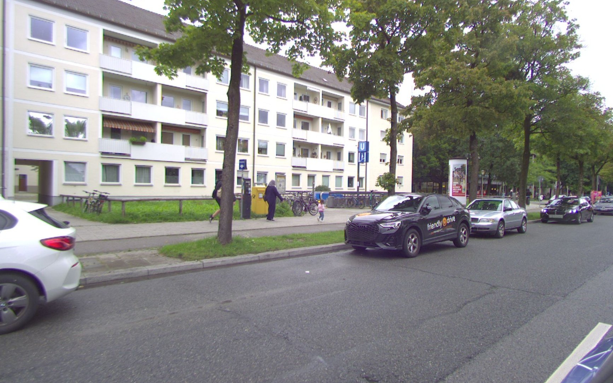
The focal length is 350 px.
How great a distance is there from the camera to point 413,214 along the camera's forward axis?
28.2ft

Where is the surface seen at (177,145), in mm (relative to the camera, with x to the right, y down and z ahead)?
(-10470, -3539, 28323)

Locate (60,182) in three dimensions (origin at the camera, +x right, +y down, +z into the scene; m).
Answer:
(-16.32, -0.57, 23.32)

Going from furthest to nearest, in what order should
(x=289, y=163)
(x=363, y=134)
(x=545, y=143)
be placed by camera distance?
(x=363, y=134) > (x=289, y=163) > (x=545, y=143)

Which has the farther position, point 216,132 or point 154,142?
point 216,132

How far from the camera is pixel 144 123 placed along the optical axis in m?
27.6

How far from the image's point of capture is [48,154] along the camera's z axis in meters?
22.8

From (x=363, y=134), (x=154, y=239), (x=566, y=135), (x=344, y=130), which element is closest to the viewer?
(x=154, y=239)

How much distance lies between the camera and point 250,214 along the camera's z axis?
49.3 ft

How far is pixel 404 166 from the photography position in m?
50.6

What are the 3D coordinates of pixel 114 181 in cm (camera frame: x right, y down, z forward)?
(-1408, -72, 2569)

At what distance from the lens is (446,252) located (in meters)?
9.05

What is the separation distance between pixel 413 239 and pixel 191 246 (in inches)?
206

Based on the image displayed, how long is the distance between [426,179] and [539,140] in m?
34.2

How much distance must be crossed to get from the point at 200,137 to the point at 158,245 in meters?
23.9

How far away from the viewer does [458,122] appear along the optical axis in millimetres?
16336

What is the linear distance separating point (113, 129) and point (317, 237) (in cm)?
2630

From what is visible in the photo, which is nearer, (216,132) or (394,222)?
(394,222)

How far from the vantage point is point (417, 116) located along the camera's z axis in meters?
18.8

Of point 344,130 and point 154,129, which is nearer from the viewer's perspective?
point 154,129

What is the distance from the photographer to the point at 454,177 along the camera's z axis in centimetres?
2858

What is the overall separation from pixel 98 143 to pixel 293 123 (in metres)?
22.6

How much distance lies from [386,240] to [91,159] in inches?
931
